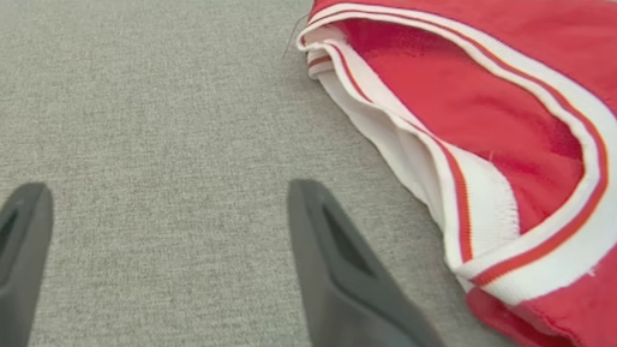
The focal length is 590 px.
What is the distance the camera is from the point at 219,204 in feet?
0.727

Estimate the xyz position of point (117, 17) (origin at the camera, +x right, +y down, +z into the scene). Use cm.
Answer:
(-11.1, -9.3, 33.1)

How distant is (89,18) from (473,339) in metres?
0.260

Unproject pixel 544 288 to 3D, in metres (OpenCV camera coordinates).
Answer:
(0.061, 0.031, 0.179)

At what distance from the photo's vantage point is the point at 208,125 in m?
0.255

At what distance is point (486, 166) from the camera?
0.711ft

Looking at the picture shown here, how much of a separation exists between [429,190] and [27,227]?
0.159 m

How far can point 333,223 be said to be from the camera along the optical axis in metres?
0.100

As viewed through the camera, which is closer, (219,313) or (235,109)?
(219,313)

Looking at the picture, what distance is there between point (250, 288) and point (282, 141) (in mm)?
76

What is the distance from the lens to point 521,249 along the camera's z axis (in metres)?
0.188

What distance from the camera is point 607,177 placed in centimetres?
21.4

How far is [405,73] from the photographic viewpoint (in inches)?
10.55

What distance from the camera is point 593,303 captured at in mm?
183

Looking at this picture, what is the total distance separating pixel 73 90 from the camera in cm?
26.5

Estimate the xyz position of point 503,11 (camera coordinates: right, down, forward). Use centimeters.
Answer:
(8.3, -7.1, 28.5)

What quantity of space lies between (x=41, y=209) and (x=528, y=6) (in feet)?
0.826

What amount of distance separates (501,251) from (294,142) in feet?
0.313

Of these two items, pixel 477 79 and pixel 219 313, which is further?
pixel 477 79

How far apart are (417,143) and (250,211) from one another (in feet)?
0.214

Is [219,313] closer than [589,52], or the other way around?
[219,313]
